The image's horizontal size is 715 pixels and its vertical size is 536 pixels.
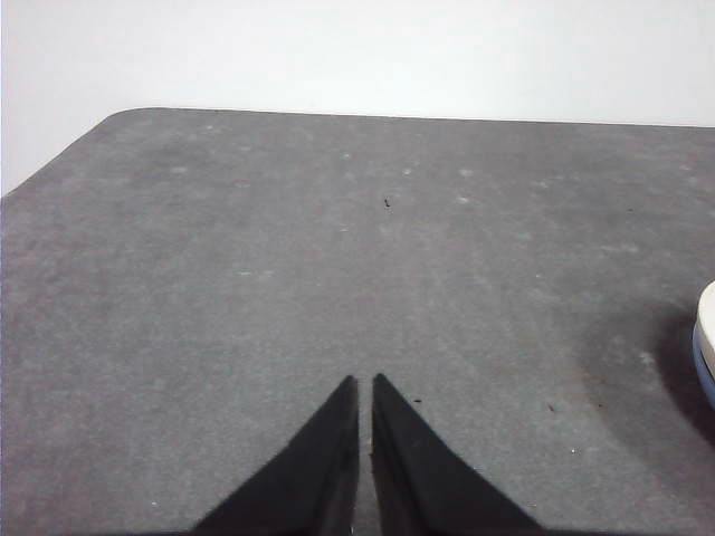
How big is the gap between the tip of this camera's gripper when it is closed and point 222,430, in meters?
0.160

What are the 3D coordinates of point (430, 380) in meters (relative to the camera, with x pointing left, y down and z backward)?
(-0.037, 0.064, -0.290)

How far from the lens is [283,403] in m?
0.271

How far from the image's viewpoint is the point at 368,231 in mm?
435

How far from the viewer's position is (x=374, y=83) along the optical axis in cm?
68.7

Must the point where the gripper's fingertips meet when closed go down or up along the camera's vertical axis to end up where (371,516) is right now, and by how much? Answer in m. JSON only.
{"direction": "down", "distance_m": 0.078}

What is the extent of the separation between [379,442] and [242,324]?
239 mm

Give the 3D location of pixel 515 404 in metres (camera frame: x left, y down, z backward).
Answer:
(-0.082, 0.075, -0.278)

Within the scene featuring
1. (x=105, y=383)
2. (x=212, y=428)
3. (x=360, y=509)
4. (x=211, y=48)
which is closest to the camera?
(x=360, y=509)

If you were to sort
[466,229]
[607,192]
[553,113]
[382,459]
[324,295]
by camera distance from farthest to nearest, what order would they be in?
[553,113] > [607,192] > [466,229] > [324,295] > [382,459]

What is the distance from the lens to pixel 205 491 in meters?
0.228

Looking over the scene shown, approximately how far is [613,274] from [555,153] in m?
0.271

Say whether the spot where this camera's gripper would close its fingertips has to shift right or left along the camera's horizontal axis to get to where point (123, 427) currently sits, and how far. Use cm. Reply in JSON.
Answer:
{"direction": "left", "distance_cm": 12.2}

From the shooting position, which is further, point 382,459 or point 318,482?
point 382,459

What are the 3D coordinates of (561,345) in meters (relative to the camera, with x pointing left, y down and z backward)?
(-0.123, 0.049, -0.320)

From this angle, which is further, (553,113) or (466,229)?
(553,113)

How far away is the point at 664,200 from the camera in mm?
520

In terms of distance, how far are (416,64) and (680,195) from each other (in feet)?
1.173

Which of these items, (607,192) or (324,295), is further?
(607,192)

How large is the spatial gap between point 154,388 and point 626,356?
10.95 inches

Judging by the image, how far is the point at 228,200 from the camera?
18.60 inches

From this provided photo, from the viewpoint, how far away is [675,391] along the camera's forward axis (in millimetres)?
291

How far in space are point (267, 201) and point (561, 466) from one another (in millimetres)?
334

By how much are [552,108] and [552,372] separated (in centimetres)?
53.1

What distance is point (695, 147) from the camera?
66.2cm

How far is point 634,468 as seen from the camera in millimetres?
247

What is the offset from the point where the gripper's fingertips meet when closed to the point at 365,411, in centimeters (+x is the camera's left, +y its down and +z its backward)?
(0.1, 4.6, -14.5)
